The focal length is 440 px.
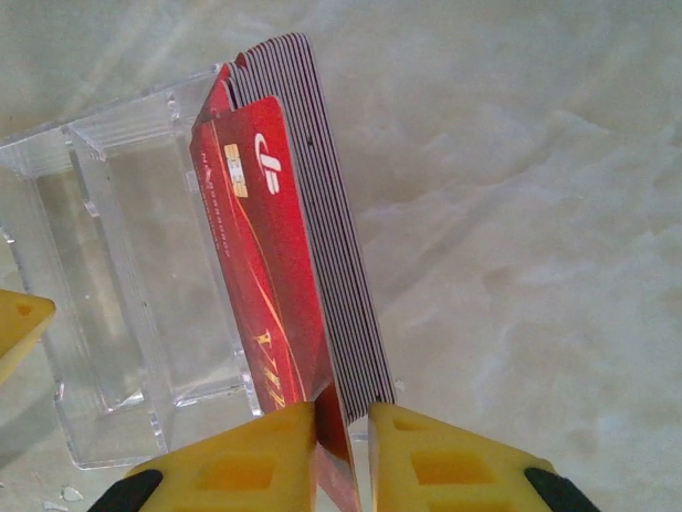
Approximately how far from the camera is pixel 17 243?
0.176 metres

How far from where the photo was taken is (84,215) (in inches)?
6.83

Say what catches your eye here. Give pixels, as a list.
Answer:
- clear acrylic compartment stand [121, 267]

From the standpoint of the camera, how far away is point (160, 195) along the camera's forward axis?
17.2 centimetres

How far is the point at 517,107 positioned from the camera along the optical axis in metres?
0.164

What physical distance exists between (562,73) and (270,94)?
0.419 ft

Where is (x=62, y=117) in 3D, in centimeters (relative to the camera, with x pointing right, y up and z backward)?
(-10.9, 5.4, -16.9)

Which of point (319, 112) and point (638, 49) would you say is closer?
point (319, 112)

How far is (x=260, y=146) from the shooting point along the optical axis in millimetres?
84

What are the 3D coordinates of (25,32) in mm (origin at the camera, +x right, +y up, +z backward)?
(-121, 85, -166)

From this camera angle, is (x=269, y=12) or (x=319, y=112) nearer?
(x=319, y=112)

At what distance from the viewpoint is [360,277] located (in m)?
0.090

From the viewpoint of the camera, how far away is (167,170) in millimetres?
170

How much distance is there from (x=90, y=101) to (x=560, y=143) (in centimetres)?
18.3

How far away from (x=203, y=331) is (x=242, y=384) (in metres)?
0.027

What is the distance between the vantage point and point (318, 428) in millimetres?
91

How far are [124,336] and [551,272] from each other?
0.175m

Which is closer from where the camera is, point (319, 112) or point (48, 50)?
point (319, 112)
